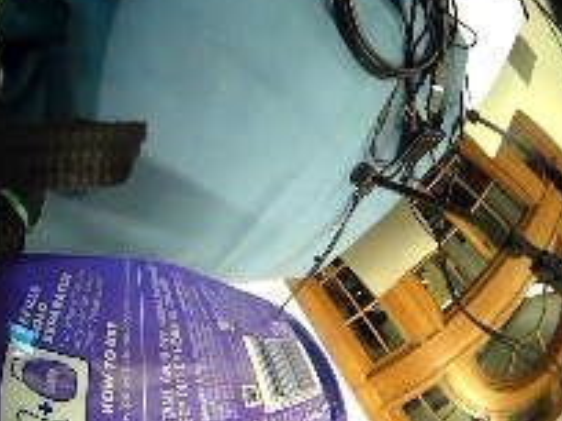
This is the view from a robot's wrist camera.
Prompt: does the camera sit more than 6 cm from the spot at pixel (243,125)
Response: yes

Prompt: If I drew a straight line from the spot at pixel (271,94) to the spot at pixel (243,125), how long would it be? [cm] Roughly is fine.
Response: 3 cm

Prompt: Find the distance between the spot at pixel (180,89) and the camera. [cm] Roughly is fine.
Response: 11 cm

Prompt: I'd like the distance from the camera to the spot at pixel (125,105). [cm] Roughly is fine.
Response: 9 cm

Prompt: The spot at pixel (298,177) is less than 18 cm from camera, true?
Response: no

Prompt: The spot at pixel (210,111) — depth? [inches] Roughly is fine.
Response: 5 in

